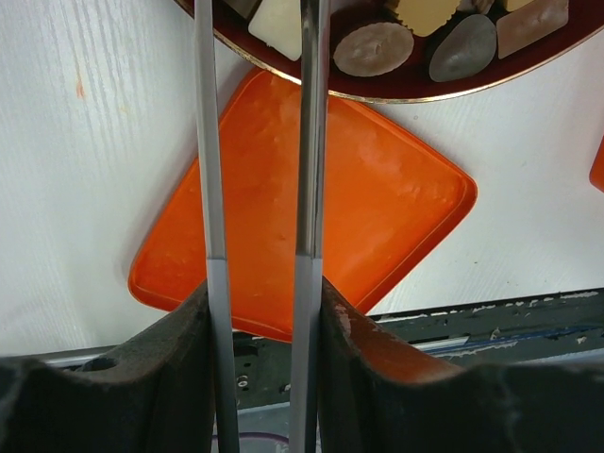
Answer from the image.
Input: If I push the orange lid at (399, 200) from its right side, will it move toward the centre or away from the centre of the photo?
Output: toward the centre
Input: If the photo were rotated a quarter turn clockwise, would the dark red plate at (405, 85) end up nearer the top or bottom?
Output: bottom
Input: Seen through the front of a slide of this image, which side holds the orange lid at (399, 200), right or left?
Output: right
